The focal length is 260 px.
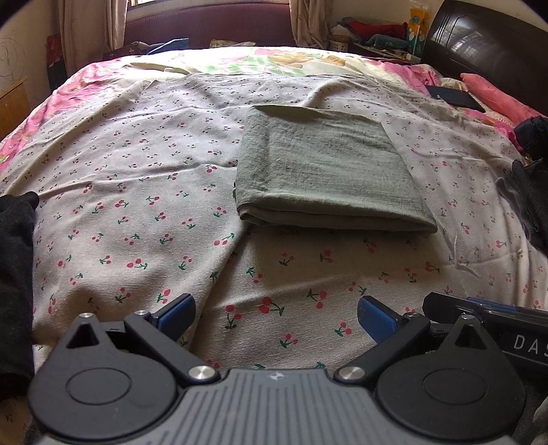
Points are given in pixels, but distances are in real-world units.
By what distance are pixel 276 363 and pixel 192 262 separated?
102 millimetres

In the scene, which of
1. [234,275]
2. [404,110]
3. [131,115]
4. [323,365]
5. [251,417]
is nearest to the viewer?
[251,417]

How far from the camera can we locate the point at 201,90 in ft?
1.51

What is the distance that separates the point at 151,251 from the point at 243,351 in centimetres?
11.7

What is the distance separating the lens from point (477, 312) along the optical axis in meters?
0.10

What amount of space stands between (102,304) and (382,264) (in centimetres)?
23.7

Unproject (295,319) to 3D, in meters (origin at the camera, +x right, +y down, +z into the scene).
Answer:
(0.014, 0.059, 0.179)

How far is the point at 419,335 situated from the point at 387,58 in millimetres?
1687

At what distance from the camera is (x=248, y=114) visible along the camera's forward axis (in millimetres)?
305

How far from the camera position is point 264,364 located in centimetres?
15.9

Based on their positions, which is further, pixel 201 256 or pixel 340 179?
pixel 340 179

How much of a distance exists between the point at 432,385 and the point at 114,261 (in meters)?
0.23

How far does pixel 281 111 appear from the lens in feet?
1.05

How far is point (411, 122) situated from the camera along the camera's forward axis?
15.87 inches

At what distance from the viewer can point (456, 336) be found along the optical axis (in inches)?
2.53

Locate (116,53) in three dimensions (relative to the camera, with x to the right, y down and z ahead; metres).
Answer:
(-1.172, -1.353, 1.220)

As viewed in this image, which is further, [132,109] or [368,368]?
[132,109]

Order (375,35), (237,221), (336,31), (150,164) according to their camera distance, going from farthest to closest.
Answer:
(336,31) → (375,35) → (150,164) → (237,221)

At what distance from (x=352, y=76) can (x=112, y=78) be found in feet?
2.44

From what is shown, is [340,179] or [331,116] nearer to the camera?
[340,179]

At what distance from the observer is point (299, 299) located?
0.19 m

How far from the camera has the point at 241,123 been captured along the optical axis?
381mm

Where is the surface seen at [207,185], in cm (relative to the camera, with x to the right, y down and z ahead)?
(-7.4, -5.7, 26.5)
